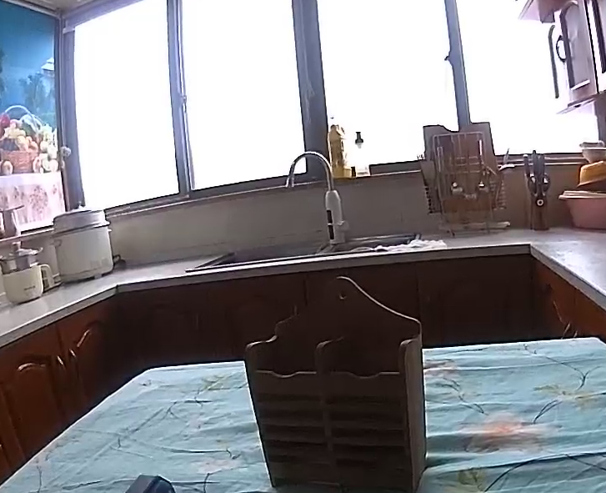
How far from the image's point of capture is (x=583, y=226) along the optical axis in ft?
5.574

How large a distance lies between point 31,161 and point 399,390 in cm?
241.4

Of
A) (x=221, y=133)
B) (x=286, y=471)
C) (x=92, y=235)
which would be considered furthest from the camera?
(x=221, y=133)

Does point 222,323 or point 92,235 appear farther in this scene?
point 92,235

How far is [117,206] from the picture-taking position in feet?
8.172

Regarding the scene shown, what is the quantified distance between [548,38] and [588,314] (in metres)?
1.467

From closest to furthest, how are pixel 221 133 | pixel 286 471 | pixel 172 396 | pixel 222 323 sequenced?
pixel 286 471 < pixel 172 396 < pixel 222 323 < pixel 221 133

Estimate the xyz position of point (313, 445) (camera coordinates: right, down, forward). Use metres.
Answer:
(0.006, 0.175, 0.432)

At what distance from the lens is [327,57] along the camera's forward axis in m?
2.255

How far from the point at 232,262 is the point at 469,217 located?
91.5 centimetres

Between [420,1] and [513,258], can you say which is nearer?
[513,258]

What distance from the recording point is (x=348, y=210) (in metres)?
2.131

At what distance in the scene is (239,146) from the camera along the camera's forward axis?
2.394 meters

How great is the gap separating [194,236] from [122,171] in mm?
599

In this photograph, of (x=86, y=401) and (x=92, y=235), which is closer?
(x=86, y=401)

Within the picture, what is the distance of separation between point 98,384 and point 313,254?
871 millimetres

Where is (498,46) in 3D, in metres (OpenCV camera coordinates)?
(0.833, -0.932, 2.079)

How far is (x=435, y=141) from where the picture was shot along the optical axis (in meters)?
1.845

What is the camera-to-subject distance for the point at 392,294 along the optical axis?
1576 millimetres

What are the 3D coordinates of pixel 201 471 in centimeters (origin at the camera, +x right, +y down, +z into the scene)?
(-11.3, 22.9, 49.6)

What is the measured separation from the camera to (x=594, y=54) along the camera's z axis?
1.343 meters

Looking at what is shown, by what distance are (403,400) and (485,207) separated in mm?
1575

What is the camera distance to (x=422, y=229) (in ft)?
6.799
